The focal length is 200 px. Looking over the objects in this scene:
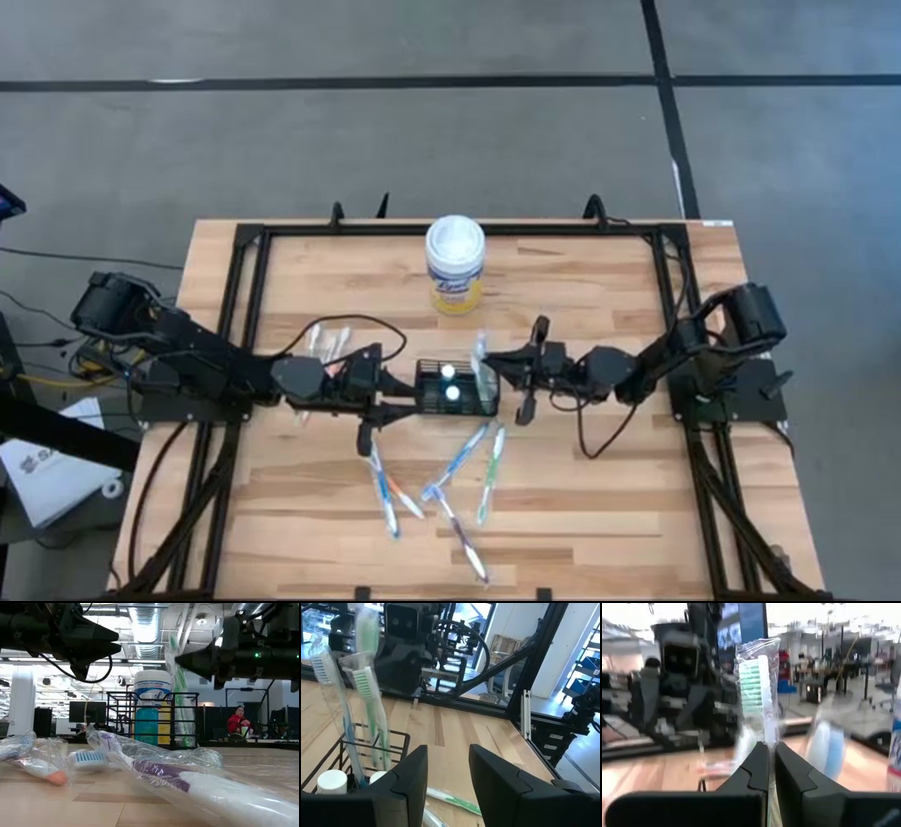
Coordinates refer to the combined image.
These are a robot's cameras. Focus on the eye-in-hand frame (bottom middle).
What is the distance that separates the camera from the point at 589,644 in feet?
12.795

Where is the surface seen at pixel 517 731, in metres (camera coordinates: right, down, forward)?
(0.188, 0.048, 0.597)

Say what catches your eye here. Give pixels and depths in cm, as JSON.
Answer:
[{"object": "holder", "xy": [356, 752], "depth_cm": 21.8}]

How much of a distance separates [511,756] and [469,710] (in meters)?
0.215

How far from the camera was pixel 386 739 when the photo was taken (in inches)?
8.19

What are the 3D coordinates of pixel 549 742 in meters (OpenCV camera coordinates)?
(0.328, 0.092, 0.698)

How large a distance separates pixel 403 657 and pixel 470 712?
0.434 meters

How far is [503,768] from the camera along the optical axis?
0.254 ft

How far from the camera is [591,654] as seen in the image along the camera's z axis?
3901 mm

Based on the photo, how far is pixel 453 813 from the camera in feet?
0.923

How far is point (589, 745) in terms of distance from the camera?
2797mm

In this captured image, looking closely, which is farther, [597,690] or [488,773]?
[597,690]

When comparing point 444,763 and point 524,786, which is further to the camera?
point 444,763

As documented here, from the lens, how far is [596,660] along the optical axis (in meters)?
3.834

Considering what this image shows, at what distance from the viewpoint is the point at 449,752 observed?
41.6 cm

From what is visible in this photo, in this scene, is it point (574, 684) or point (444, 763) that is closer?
point (444, 763)

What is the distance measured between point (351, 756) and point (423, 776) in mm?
172
